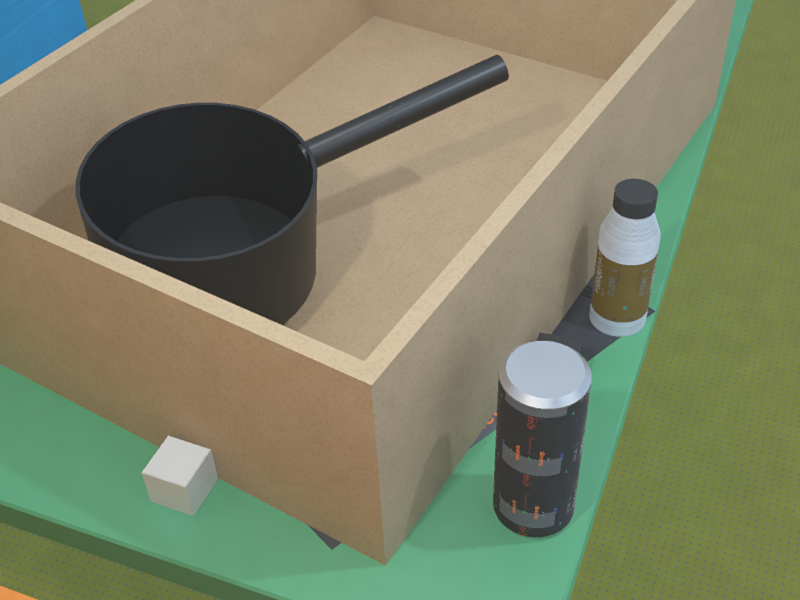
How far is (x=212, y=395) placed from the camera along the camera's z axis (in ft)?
2.155

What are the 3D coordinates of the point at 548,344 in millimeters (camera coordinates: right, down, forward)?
(87, 26, 622)

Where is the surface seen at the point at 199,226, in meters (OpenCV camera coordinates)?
(-0.161, -0.059, 0.850)

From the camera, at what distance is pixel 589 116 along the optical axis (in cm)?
72.8

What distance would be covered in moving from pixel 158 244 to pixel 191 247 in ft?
0.086

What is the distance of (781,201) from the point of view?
6.936 feet

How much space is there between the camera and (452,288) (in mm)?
607

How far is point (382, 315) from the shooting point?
83.2cm

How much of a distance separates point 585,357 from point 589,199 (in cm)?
11.8

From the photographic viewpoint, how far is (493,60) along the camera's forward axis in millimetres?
814

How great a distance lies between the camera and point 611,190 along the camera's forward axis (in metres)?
0.821

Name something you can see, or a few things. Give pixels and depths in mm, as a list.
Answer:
- pot (235, 190): 870 mm
- cube (180, 475): 687 mm

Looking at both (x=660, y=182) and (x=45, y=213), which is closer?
(x=45, y=213)

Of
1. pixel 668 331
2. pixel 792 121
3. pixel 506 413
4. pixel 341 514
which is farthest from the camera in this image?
pixel 792 121

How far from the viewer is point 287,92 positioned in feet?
3.518

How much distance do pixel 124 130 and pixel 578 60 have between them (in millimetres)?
491

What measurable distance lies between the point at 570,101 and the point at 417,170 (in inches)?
7.30

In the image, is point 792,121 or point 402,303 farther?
point 792,121
